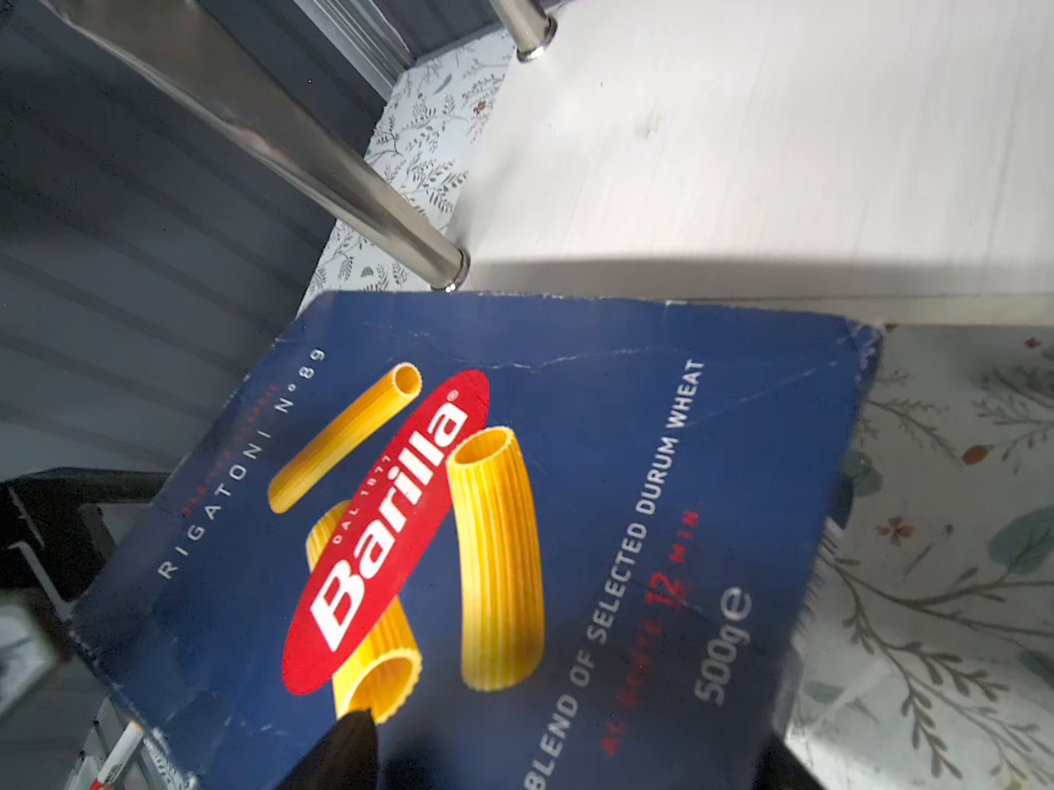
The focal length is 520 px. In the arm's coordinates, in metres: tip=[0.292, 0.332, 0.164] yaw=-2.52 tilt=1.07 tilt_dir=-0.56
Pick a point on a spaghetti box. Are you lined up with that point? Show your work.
Spaghetti box: pixel (486, 524)
Spot straight below the gripper: (543, 741)
Error right in the image ≈ -0.012 m
Error up in the image ≈ 0.040 m
Image right, in the arm's axes = (cos(yaw), sin(yaw)) = (cos(-2.52), sin(-2.52)) = (-0.813, -0.582)
Image up, in the arm's axes = (-sin(yaw), cos(yaw)) = (0.582, -0.813)
Move = error right × image right + error up × image up = -0.012 × (-0.813, -0.582) + 0.040 × (0.582, -0.813) = (0.033, -0.026) m
Target = tip + move = (0.292, 0.332) + (0.033, -0.026) = (0.325, 0.306) m
Distance to move = √(0.033² + (-0.026)²) = 0.042 m
Lined up (within 0.02 m)? 0.042 ≥ 0.02, so no
